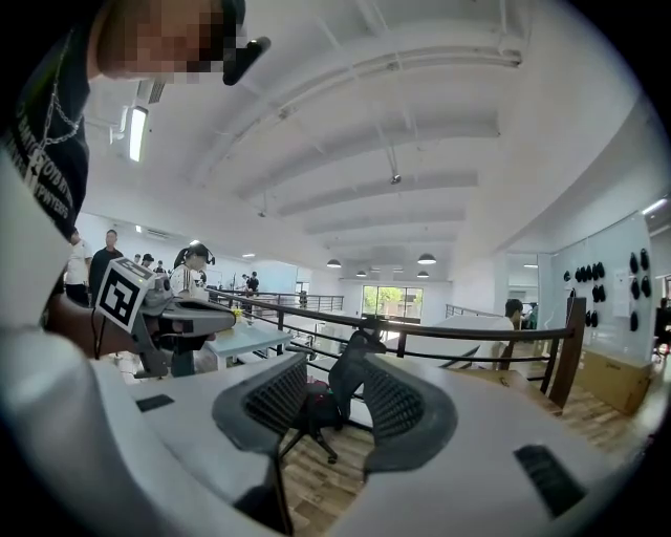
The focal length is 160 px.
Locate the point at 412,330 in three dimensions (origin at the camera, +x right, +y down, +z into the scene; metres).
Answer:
(0.603, 0.452, 1.143)

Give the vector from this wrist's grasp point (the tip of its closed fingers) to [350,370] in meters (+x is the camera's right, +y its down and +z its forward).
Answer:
(0.113, 0.647, 0.932)

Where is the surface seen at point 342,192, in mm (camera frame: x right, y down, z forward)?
(161, -2078, 3797)

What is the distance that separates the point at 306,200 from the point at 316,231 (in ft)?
5.049

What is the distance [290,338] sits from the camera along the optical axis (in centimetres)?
155.2

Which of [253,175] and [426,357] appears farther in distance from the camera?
[253,175]

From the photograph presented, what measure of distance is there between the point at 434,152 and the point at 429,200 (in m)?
1.597

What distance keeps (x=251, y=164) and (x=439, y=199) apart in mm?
4398

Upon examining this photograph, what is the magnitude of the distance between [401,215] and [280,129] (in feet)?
12.800

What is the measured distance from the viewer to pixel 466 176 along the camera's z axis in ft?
8.079

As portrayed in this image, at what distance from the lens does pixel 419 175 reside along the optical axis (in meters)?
2.798

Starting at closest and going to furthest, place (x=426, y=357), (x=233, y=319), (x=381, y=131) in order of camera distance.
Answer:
(x=233, y=319), (x=426, y=357), (x=381, y=131)

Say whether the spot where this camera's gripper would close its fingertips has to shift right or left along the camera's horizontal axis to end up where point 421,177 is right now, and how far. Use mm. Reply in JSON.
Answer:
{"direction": "right", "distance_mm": 1843}

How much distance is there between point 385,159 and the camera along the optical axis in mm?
2526

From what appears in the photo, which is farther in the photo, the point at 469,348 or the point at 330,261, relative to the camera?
the point at 330,261

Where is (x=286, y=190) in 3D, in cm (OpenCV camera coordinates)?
(-126.2, -213.4, 369.9)

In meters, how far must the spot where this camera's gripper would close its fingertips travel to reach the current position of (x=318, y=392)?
0.837

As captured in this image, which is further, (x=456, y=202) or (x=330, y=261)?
(x=330, y=261)

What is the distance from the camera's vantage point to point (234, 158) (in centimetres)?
231.4

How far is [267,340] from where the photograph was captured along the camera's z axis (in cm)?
132.3

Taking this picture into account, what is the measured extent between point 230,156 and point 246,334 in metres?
3.084

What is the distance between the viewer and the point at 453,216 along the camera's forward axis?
12.416 ft

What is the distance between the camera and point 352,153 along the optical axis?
2.248 m

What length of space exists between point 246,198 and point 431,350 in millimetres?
5194

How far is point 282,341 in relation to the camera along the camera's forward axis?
4.747 feet

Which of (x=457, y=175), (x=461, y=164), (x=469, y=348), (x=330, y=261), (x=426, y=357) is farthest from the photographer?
(x=330, y=261)

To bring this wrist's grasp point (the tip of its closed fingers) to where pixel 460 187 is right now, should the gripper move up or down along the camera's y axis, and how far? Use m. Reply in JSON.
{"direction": "up", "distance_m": 1.889}
